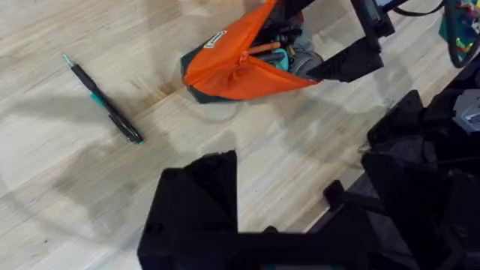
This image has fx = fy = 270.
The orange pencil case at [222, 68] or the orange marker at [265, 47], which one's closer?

Between the orange marker at [265, 47] and the orange pencil case at [222, 68], the one more in the foreground is the orange pencil case.

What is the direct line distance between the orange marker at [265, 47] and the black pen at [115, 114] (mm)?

The straight-line distance between the orange marker at [265, 47] and the black pen at [115, 114] is 249 mm.

